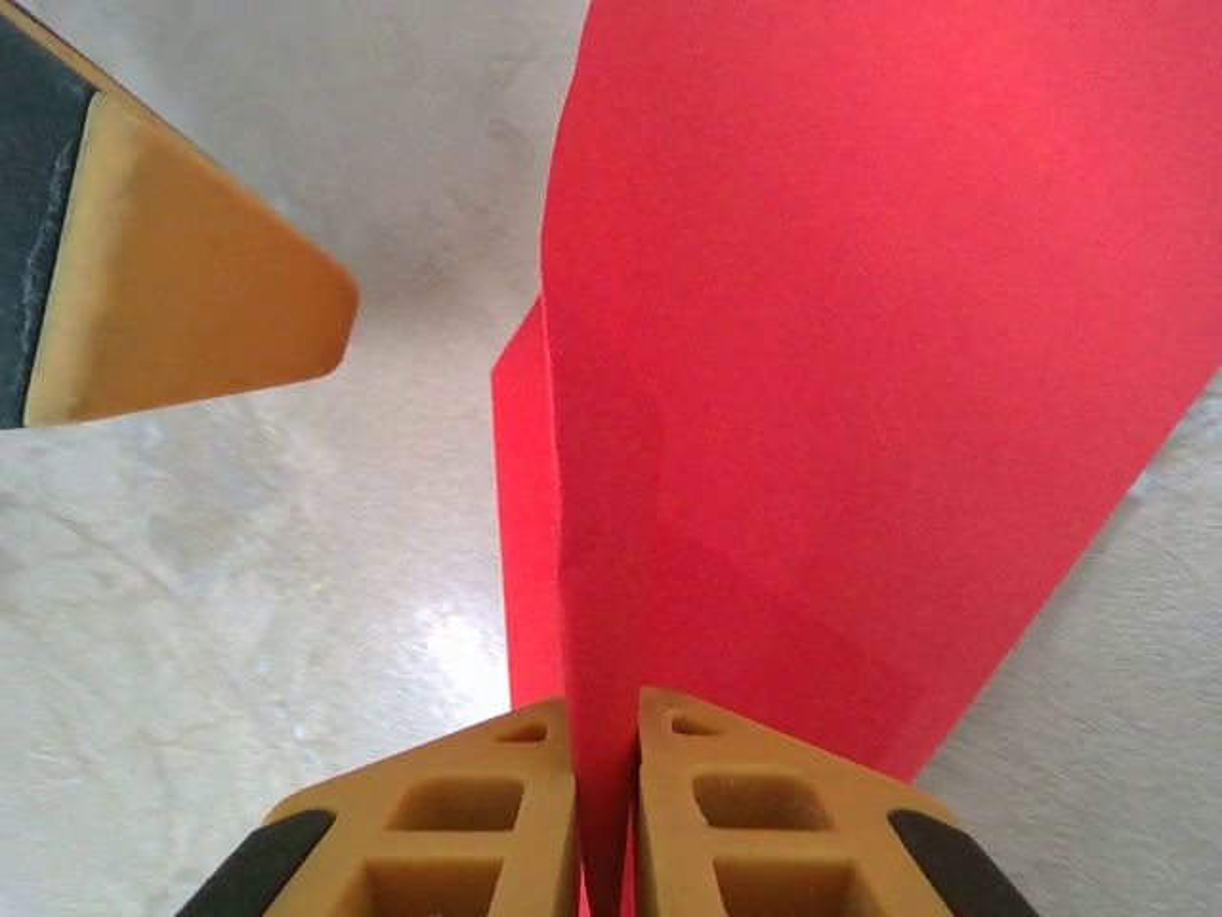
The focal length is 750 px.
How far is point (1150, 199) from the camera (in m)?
0.10
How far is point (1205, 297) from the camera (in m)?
0.10
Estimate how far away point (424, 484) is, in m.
0.15
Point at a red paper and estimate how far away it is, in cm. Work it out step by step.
Pixel: (881, 316)
Edges: (501, 455), (1150, 455)
Size in pixels = 1150 − 501 = 649 px
Actual size ≈ 10.1 cm
Depth = focal length × actual size ÷ size in pixels = 750 × 10.1 ÷ 649 = 11.7 cm
